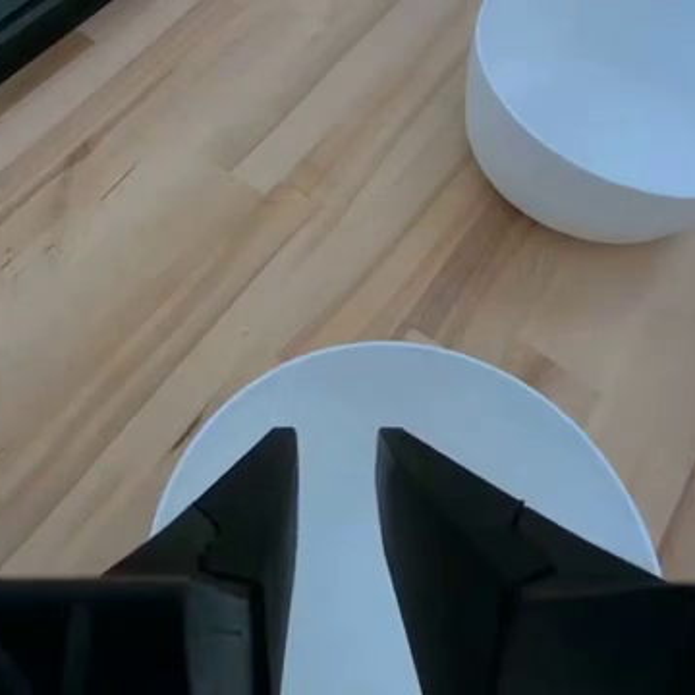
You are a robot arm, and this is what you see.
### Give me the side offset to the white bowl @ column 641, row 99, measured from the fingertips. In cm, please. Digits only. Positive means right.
18.6

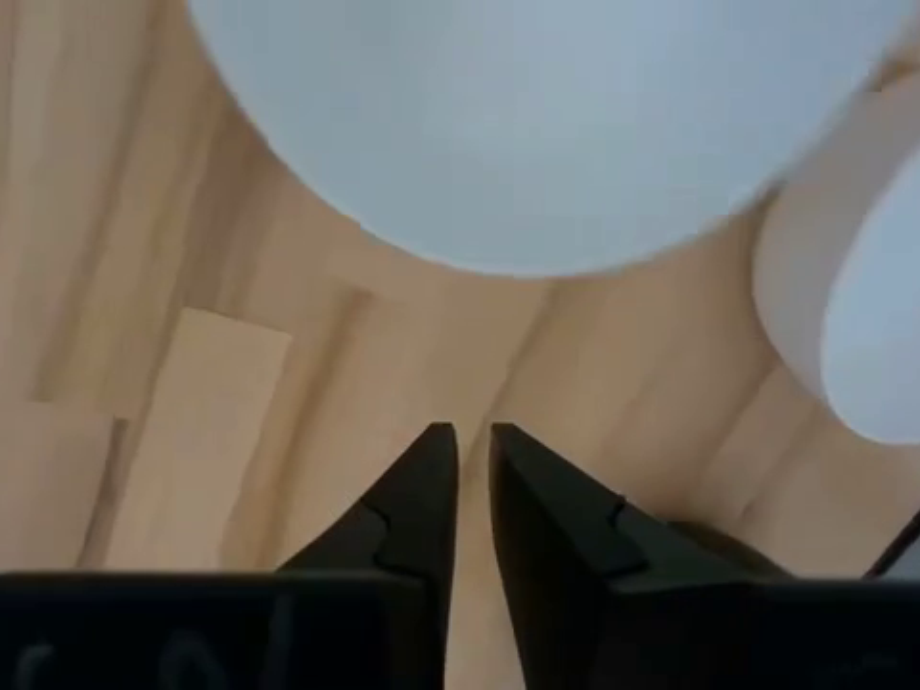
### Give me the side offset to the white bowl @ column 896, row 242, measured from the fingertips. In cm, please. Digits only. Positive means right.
20.4

